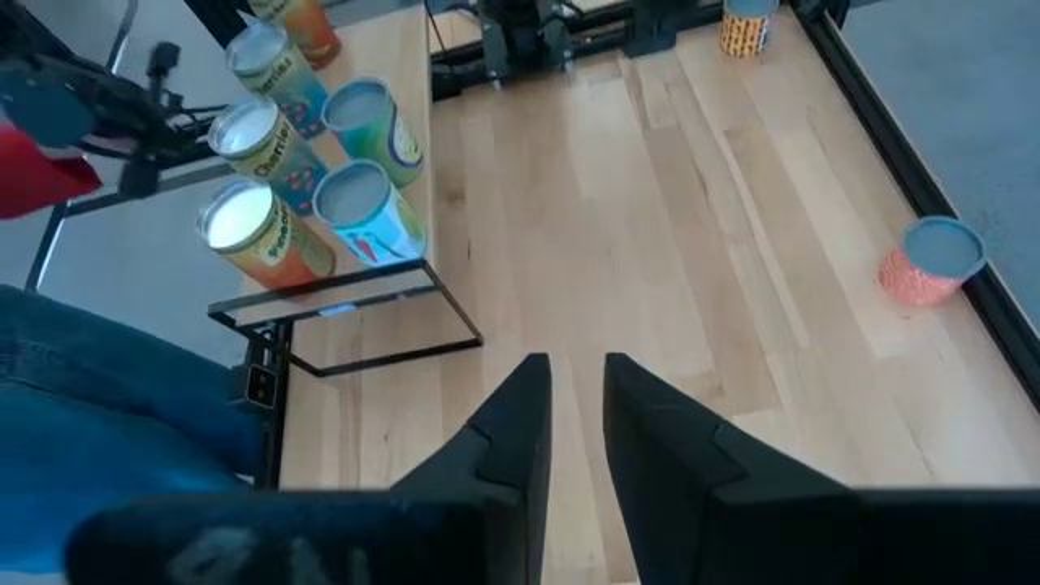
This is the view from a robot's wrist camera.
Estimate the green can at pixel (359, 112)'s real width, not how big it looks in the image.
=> 5.6 centimetres
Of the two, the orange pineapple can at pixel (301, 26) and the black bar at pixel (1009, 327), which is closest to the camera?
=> The black bar
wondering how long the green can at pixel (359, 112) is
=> 10.1 centimetres
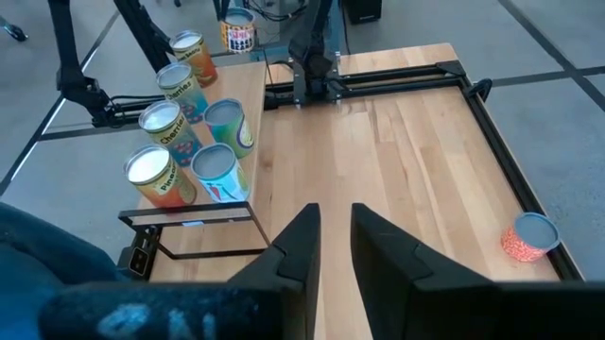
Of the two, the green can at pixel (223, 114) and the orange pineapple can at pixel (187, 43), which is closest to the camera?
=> The green can
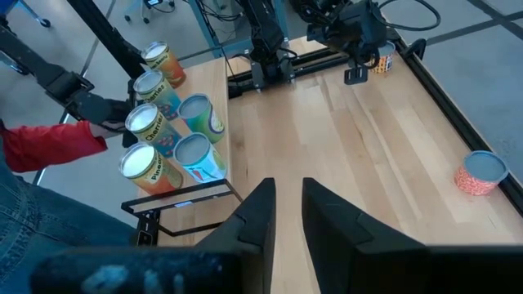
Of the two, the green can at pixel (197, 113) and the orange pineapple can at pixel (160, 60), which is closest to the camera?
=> The green can
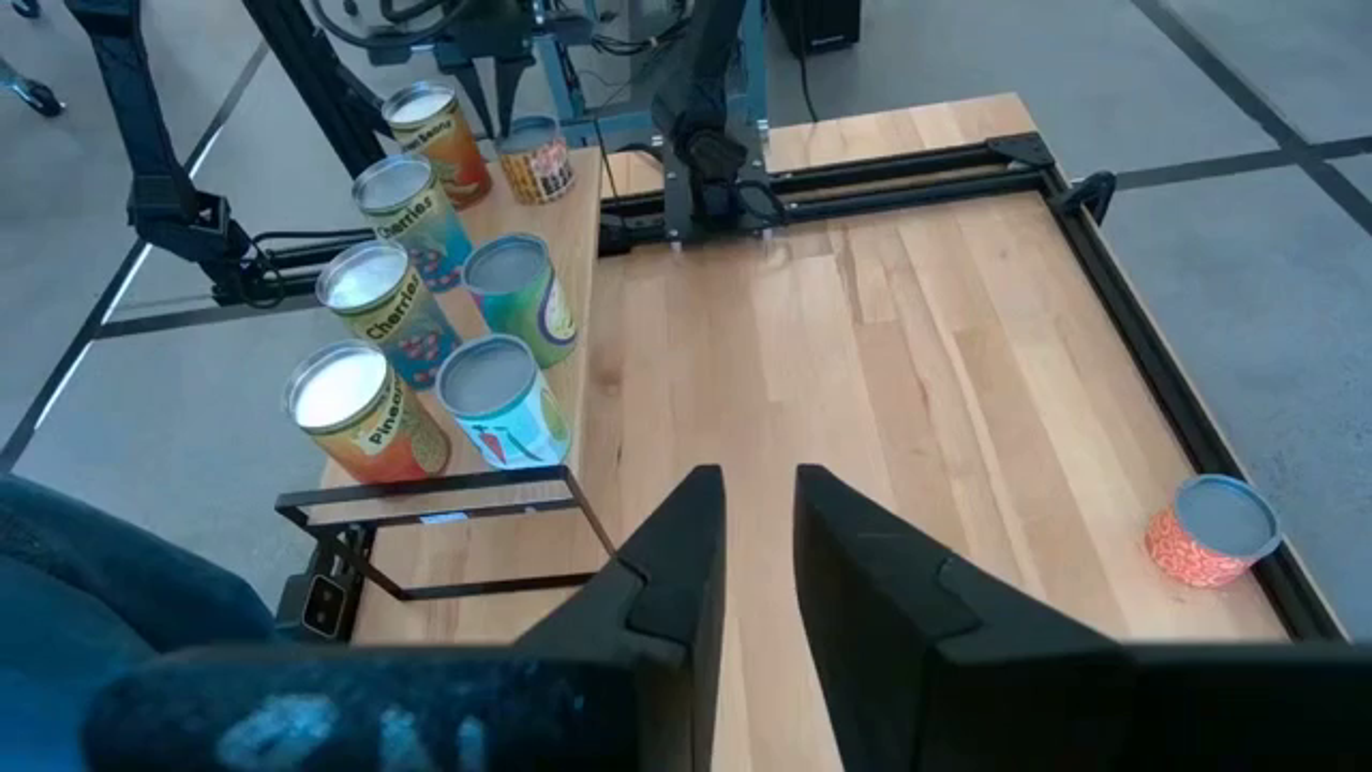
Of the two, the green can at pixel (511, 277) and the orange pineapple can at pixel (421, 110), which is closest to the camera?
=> The green can
